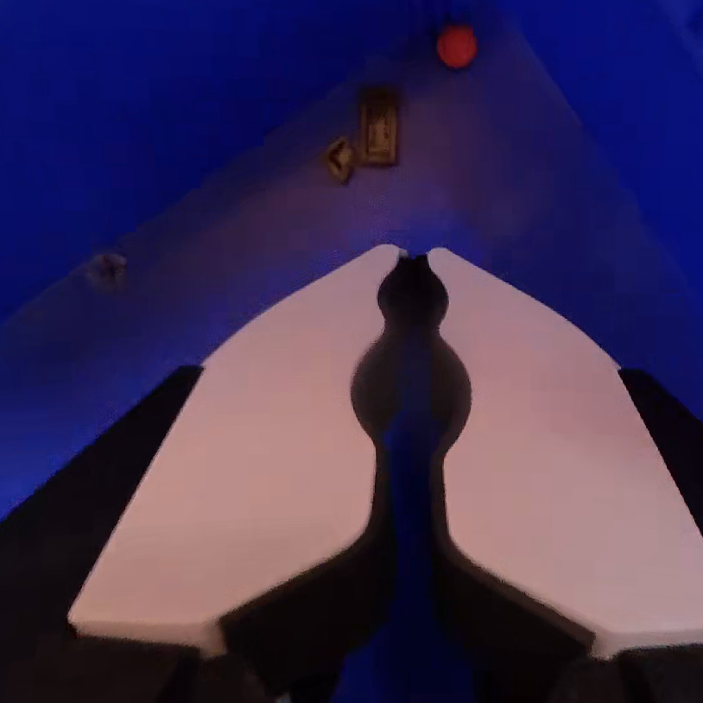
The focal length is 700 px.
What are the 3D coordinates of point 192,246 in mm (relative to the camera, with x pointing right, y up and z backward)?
(-32, 23, -151)

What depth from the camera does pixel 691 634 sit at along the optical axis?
6.2 centimetres

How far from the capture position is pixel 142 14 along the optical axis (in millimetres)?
89

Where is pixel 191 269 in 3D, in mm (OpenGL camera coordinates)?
(-32, 18, -152)

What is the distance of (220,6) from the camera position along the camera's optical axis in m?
0.096

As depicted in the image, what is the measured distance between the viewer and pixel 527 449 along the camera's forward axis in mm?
82

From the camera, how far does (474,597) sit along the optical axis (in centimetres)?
7.0

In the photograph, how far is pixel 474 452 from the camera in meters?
0.082

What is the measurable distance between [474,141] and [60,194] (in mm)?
79

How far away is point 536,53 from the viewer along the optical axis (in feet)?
0.446

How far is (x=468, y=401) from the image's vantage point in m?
0.089

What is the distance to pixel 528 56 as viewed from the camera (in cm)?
13.7

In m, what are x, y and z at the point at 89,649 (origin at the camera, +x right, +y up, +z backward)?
(-0.022, -0.026, -0.066)
